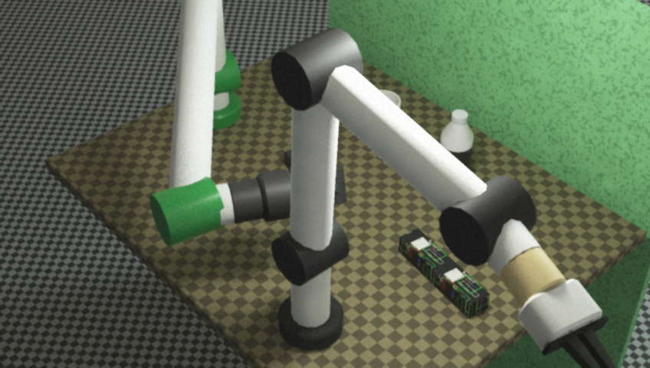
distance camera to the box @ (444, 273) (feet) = 5.5
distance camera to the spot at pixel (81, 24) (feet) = 12.5
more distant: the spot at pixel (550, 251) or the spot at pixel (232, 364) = spot at pixel (232, 364)
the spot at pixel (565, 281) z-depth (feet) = 3.8
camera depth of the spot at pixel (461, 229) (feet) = 3.9
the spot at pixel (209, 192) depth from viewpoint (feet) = 5.1
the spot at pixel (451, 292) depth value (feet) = 5.4
